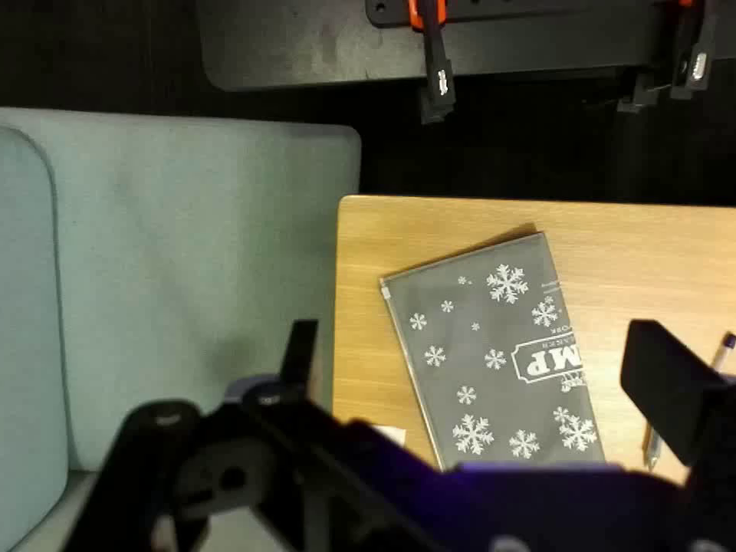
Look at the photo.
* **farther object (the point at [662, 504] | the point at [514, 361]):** point at [514, 361]
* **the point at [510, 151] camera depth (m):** 1.259
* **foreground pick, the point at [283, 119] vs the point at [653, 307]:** point at [653, 307]
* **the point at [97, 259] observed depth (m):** 0.867
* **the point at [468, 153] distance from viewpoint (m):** 1.265
